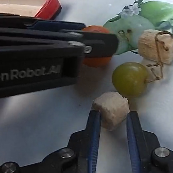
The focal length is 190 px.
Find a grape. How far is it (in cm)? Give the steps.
Pixel: (129, 78)
Opposite edges: (123, 63), (139, 96)
Span in the image = √((139 - 123)² + (96 - 63)²) = 37 px
True span ≈ 2.7 cm
Distance = focal length × true span / span in the image = 190 × 2.7 / 37 = 13.9 cm
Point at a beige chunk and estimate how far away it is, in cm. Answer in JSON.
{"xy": [110, 114], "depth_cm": 11.8}
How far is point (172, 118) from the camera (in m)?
0.130
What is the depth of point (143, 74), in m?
0.136
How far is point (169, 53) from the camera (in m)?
0.141
